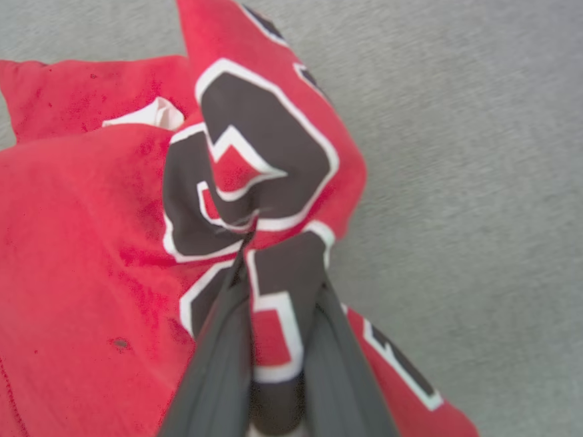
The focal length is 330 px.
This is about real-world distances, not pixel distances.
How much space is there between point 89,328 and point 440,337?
0.488 ft

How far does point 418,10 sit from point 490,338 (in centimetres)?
15.0

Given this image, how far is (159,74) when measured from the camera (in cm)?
13.8

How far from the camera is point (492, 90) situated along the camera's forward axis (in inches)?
5.78

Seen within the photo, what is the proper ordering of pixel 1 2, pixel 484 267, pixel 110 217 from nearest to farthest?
pixel 110 217 < pixel 484 267 < pixel 1 2

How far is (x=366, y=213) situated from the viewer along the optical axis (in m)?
0.149

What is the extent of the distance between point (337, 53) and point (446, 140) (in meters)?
0.064

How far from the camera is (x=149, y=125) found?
12.4 centimetres

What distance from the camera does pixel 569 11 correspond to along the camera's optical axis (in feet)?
0.482

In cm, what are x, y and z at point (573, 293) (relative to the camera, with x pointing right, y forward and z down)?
(11.6, 13.7, 3.1)

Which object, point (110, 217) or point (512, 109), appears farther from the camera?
point (512, 109)

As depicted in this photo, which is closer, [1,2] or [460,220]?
[460,220]

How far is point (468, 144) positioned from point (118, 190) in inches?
5.79

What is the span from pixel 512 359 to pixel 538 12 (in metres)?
0.153

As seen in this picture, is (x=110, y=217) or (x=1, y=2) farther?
(x=1, y=2)

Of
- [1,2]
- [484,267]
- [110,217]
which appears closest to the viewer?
[110,217]

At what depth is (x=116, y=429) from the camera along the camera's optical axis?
130 millimetres

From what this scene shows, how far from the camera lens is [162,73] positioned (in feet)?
0.456

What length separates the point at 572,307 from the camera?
137 millimetres

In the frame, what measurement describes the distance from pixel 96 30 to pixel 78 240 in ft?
0.392

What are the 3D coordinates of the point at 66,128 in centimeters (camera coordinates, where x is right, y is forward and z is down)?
(-10.3, 14.2, -4.1)

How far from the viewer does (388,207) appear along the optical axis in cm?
14.9

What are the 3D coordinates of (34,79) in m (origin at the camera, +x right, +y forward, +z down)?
(-0.118, 0.140, -0.064)
